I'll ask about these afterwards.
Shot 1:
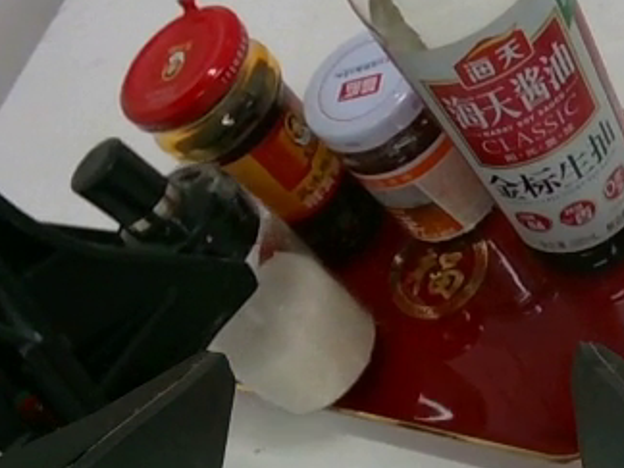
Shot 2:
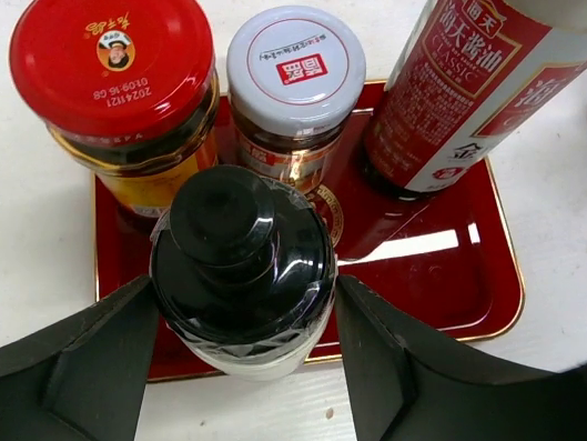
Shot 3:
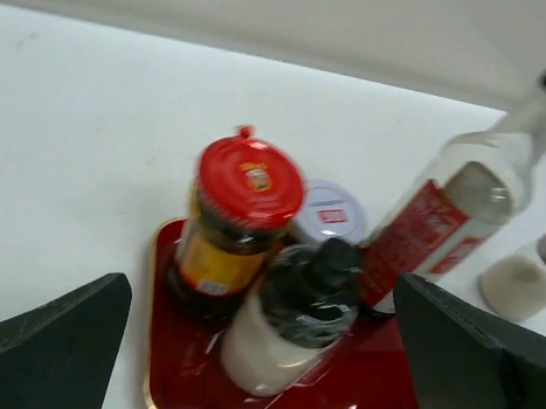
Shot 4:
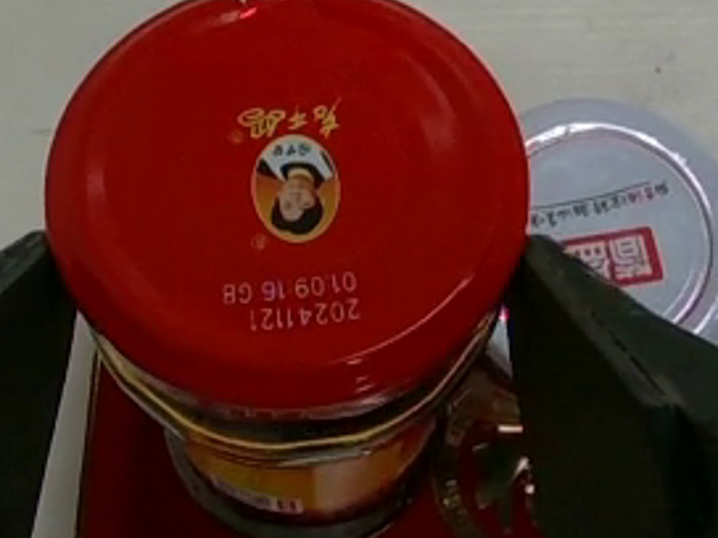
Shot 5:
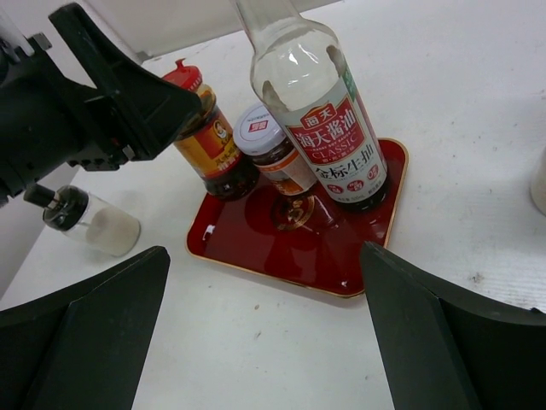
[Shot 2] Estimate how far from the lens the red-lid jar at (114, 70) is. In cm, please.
Roughly 13.4 centimetres
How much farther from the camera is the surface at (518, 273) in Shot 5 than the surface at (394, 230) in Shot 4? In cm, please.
11.4 centimetres
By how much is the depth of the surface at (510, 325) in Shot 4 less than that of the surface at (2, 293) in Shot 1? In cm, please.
5.8 centimetres
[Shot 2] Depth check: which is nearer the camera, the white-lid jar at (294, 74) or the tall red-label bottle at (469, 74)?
The tall red-label bottle
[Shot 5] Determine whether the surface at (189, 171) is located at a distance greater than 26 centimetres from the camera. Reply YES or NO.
YES
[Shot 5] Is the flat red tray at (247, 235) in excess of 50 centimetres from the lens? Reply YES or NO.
NO
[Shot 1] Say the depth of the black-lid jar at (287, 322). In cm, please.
Roughly 31.5 centimetres
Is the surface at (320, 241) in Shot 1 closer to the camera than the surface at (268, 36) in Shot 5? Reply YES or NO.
NO
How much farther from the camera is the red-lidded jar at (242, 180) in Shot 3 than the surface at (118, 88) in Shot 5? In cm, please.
4.6 centimetres
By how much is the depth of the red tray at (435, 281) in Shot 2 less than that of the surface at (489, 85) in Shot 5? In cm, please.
7.0 centimetres
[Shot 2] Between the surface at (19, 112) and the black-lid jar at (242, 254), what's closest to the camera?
The black-lid jar at (242, 254)
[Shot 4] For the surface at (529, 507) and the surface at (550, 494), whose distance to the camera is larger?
The surface at (529, 507)
